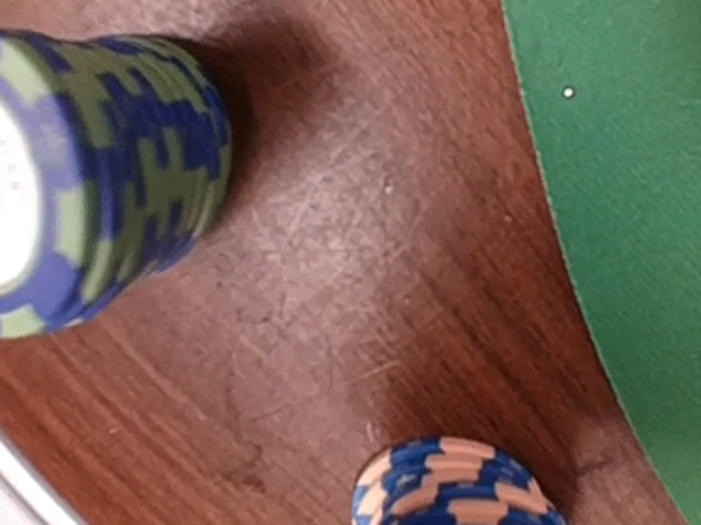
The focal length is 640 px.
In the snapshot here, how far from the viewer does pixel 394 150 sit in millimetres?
101

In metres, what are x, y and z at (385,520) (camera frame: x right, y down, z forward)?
(0.005, 0.047, 0.110)

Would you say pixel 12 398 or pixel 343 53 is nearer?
pixel 343 53

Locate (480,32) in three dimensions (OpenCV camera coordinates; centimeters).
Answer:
(1.9, -3.5, 9.2)

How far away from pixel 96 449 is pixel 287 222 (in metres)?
0.079

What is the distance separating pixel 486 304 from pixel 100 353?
8.2 centimetres

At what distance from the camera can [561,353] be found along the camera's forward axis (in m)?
0.106

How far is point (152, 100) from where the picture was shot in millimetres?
83

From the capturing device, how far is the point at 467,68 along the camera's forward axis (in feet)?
0.309

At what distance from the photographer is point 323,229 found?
0.109 m

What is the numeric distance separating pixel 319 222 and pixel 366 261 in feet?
0.034

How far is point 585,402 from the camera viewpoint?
0.355 feet

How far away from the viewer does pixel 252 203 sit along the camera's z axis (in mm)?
110

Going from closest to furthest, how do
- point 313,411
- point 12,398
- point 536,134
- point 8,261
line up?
point 8,261 → point 536,134 → point 313,411 → point 12,398

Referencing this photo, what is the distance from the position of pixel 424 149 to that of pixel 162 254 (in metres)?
0.044

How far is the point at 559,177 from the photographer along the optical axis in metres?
0.094

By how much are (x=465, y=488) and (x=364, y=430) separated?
2.4cm

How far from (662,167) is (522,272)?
1.14 inches

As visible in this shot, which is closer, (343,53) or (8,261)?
(8,261)

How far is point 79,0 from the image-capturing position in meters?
0.106

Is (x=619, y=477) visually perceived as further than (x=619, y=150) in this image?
Yes

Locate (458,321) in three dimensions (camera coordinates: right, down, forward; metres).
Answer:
(0.019, 0.010, 0.109)

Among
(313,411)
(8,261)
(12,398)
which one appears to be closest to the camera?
(8,261)
